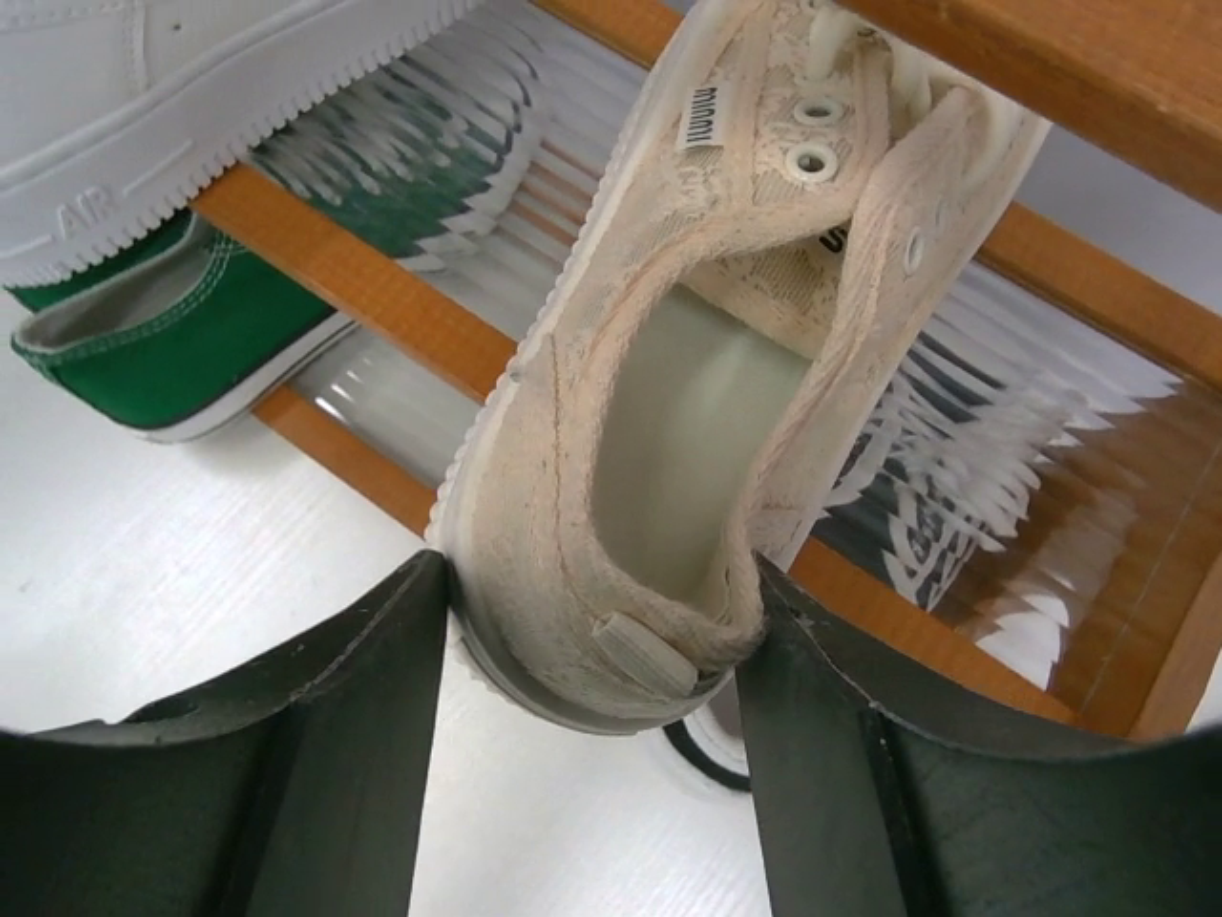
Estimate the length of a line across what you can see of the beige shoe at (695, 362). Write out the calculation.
True size ≈ 6.6 cm
Endpoints: (556, 283), (848, 450)
Apparent size = √((848 − 556)² + (450 − 283)²) = 336 px
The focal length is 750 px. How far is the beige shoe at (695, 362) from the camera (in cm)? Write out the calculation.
Depth = focal length × true size ÷ apparent size = 750 × 6.6 ÷ 336 = 14.7 cm
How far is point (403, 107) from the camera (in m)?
0.33
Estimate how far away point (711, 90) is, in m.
0.15
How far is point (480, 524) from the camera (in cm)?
13.0
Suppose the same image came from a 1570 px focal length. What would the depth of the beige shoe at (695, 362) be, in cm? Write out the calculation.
Depth = focal length × true size ÷ apparent size = 1570 × 6.6 ÷ 336 = 30.8 cm
